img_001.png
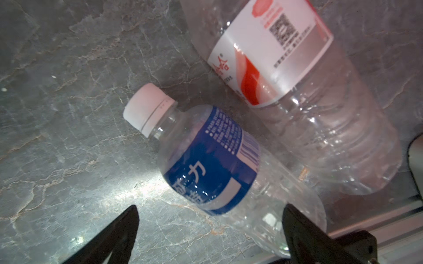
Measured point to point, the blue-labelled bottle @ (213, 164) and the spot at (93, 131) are 4.6 inches apart.
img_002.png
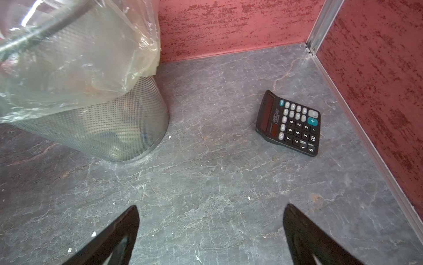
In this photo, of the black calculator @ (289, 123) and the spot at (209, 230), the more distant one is the black calculator @ (289, 123).
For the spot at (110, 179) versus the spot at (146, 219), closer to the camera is the spot at (146, 219).
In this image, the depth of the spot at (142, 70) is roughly 8.0 inches.
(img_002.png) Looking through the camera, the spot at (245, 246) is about 10.6 inches away.
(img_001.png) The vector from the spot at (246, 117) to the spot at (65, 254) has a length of 8.5 inches.
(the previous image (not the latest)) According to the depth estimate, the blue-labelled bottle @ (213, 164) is 3.3 inches from the camera.
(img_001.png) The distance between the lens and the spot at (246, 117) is 5.9 inches.
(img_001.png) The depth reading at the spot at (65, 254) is 5.7 inches.
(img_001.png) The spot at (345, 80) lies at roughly 3.6 inches from the camera.
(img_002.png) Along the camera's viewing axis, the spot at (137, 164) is 14.3 inches out.
